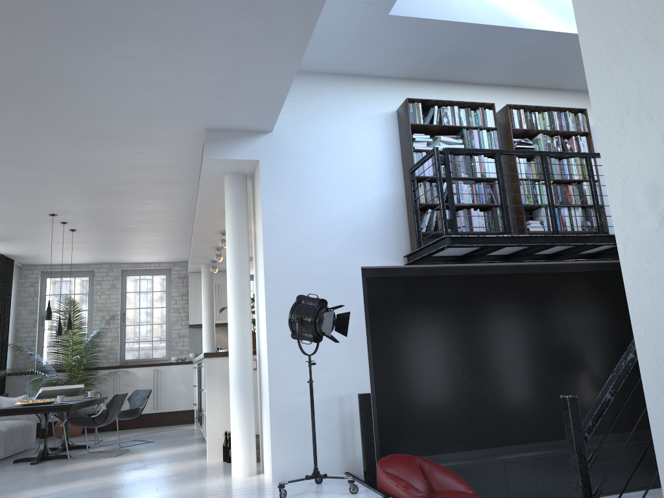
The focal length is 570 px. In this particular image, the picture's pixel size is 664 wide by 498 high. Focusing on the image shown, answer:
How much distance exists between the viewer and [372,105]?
6.22 m

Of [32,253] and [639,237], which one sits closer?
[639,237]

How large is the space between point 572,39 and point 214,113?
3.66 metres

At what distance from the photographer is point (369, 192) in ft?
19.6

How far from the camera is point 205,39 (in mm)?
4127

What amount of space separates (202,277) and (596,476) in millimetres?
7566

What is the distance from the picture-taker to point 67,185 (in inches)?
276

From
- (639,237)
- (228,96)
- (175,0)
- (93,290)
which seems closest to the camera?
(639,237)

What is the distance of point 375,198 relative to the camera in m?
5.96

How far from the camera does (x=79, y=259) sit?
11.4 m

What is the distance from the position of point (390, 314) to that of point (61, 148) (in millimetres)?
3765

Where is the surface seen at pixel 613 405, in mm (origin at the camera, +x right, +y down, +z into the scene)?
(3057, 1949, 6234)

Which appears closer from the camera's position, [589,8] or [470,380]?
[589,8]

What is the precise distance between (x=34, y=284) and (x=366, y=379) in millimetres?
8794

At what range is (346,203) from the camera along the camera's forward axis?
19.2ft

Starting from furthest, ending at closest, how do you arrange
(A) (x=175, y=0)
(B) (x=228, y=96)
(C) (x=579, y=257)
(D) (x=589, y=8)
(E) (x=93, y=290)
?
(E) (x=93, y=290)
(C) (x=579, y=257)
(B) (x=228, y=96)
(A) (x=175, y=0)
(D) (x=589, y=8)

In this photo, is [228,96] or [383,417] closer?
[228,96]

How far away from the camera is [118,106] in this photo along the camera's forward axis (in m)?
5.06

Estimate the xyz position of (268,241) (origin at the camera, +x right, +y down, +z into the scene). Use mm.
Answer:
(-612, 151, 5558)

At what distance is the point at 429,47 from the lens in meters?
5.79

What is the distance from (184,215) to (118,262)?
4090mm

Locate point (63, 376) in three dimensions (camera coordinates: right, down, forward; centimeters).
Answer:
(-492, 276, 1055)

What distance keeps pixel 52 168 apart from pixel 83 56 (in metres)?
2.64
